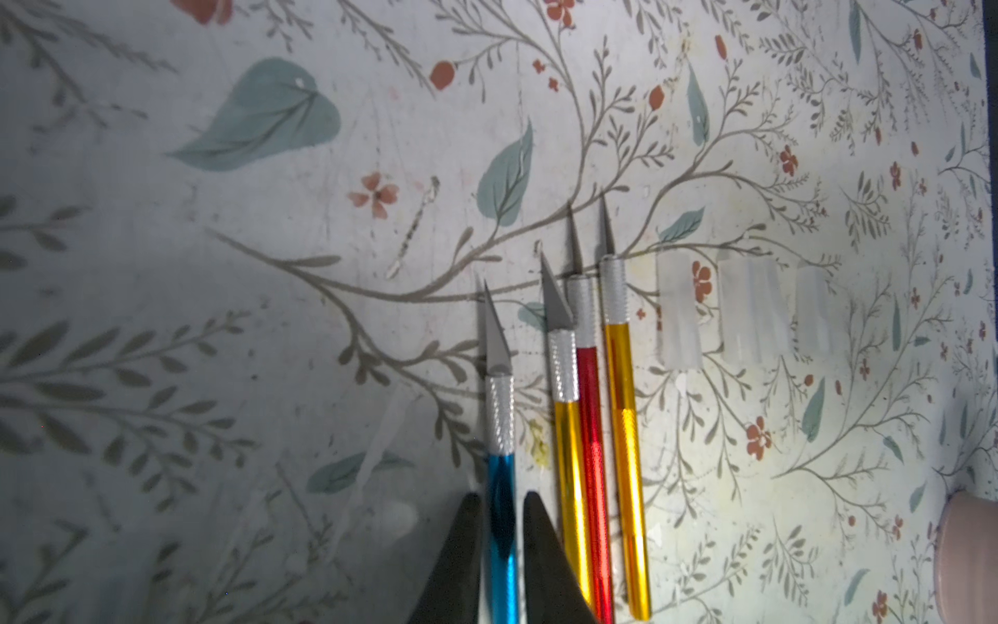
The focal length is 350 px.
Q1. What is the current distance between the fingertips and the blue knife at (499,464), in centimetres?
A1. 1.2 centimetres.

